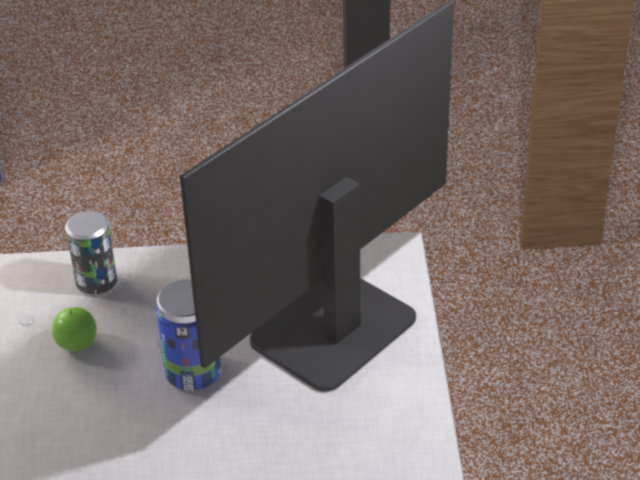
The depth at the jar at x=182, y=339 is 1.97 m.
Ranking pixel x=171, y=202 and the can at x=91, y=252 by depth, the farther comes out as pixel x=171, y=202.
Between the monitor at x=320, y=210 and pixel x=339, y=59, the one lying at greater depth is pixel x=339, y=59.
The camera's distance to pixel x=343, y=286 comes out to 2.04 m.
